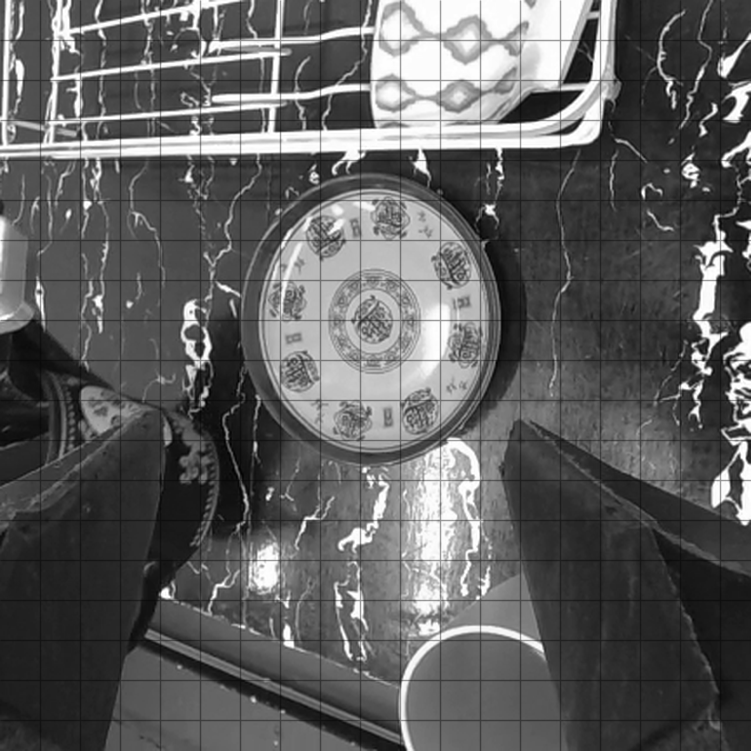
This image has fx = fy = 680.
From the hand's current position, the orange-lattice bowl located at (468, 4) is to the right.
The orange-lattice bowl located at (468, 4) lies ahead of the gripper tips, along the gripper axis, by 0.133 meters.
